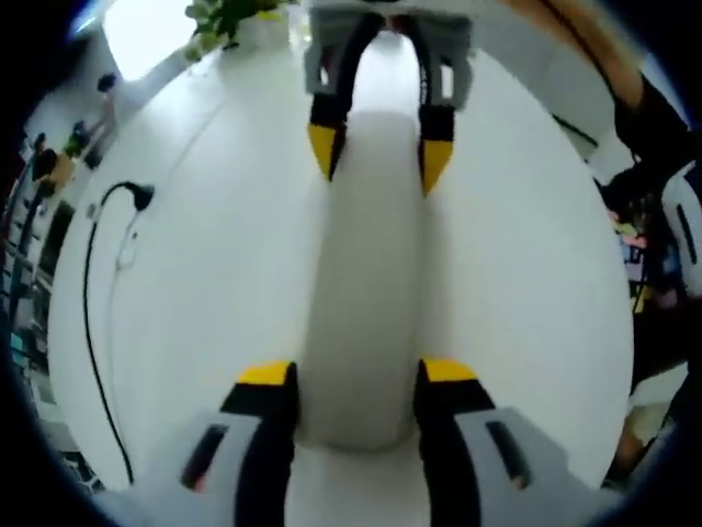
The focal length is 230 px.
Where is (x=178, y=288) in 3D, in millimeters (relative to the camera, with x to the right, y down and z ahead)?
(-147, 23, 144)

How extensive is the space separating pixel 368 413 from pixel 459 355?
0.07 metres

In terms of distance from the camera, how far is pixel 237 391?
2.75 inches

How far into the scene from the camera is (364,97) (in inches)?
9.02

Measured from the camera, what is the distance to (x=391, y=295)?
0.11 m

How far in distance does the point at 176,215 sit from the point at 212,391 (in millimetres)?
168

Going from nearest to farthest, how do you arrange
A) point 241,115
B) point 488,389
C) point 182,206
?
point 488,389, point 182,206, point 241,115

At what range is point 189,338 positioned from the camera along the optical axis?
129 mm

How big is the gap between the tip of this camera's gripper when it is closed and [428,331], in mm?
45

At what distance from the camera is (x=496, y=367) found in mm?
115

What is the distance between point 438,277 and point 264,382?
11.5cm

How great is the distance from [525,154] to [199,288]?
34.6cm

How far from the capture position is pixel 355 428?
0.08 metres

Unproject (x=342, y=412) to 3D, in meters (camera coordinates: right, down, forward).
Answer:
(-0.007, 0.068, 0.086)

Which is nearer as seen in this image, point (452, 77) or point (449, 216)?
point (452, 77)

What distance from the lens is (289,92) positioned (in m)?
0.25

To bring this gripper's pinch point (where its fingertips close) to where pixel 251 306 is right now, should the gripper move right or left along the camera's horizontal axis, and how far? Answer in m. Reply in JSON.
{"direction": "left", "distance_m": 0.067}

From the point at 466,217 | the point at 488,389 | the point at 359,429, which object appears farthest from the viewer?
the point at 466,217

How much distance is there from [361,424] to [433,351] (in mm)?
60

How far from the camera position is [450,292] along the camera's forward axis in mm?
135

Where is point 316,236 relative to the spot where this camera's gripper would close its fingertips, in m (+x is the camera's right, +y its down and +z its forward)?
(-0.026, -0.067, 0.030)

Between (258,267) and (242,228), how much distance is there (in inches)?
1.49

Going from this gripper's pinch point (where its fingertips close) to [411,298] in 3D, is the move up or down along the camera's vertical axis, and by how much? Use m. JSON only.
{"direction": "up", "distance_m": 0.031}

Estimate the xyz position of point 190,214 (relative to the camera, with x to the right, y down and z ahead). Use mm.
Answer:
(-159, -43, 172)

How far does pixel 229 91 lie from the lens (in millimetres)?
283

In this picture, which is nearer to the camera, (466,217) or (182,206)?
(466,217)

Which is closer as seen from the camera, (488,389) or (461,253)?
(488,389)
